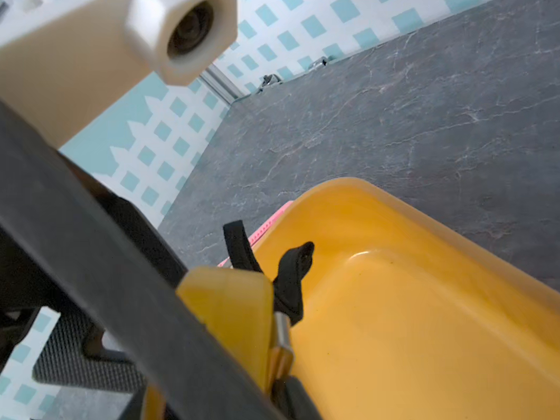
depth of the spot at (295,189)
15.8 inches

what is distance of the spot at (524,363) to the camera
7.4 inches

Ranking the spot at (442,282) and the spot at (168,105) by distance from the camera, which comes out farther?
The spot at (168,105)

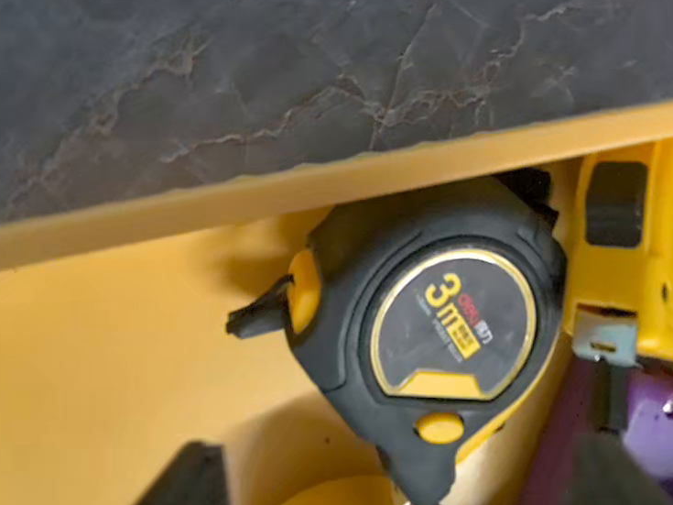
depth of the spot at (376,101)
6.2 inches

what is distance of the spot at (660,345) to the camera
5.4 inches

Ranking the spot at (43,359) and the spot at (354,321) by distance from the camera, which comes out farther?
The spot at (43,359)

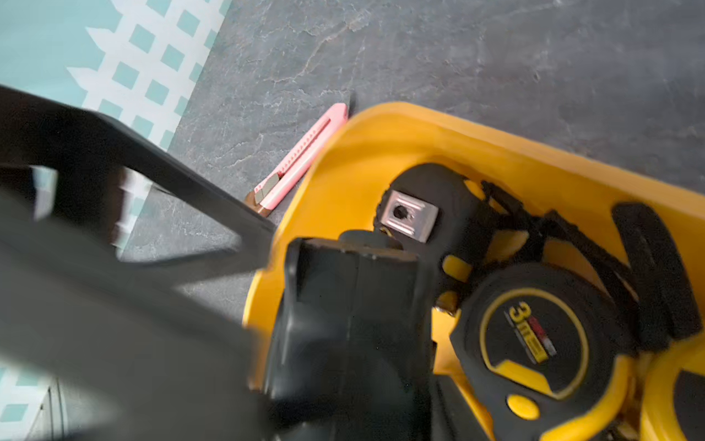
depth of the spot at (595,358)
5.6 inches

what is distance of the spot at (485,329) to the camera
6.7 inches

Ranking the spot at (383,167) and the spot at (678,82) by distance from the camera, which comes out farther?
The spot at (383,167)

